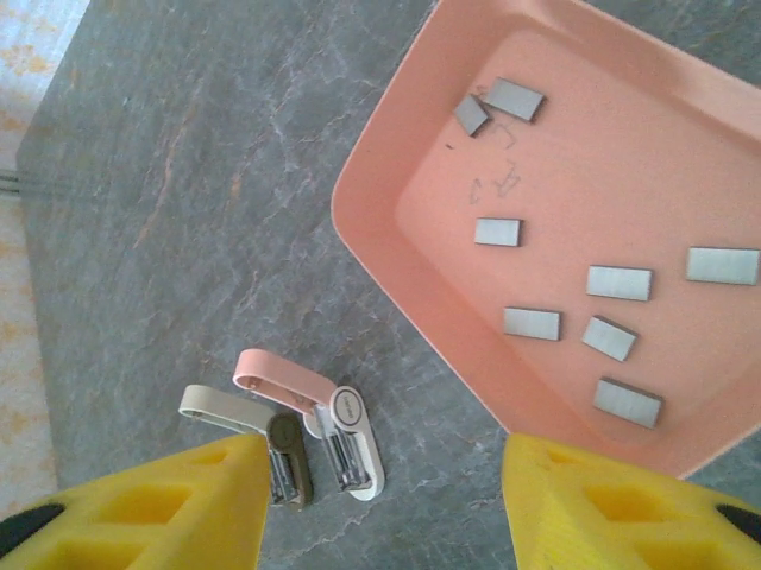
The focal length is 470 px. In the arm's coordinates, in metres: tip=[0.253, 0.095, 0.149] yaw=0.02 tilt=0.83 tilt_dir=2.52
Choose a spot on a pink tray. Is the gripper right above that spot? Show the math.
Pink tray: at (635, 169)
Going straight down, the gripper lands at: (595, 365)
Offset right in the image ≈ 0.016 m
Offset up in the image ≈ 0.080 m
Image right, in the arm's axes = (cos(yaw), sin(yaw)) = (cos(0.02), sin(0.02)) = (1.000, 0.020)
Image up, in the arm's axes = (-sin(yaw), cos(yaw)) = (-0.020, 1.000)
Move = offset right × image right + offset up × image up = 0.016 × (1.000, 0.020) + 0.080 × (-0.020, 1.000) = (0.014, 0.080) m
New position = tip + move = (0.253, 0.095) + (0.014, 0.080) = (0.267, 0.175) m
Length of the move = √(0.014² + 0.080²) = 0.081 m
Lined up (within 0.02 m)? 0.081 ≥ 0.02, so no
